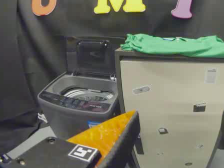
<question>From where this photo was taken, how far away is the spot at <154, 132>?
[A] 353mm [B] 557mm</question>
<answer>[B] 557mm</answer>
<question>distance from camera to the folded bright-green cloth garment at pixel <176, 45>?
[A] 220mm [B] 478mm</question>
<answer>[B] 478mm</answer>
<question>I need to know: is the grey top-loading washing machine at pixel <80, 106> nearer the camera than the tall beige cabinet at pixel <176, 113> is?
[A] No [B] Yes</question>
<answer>[A] No</answer>
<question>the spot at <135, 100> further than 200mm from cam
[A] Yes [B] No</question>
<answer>[A] Yes</answer>
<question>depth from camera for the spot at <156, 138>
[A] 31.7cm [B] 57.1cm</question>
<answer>[B] 57.1cm</answer>
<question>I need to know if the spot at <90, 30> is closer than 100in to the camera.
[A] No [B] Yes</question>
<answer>[B] Yes</answer>
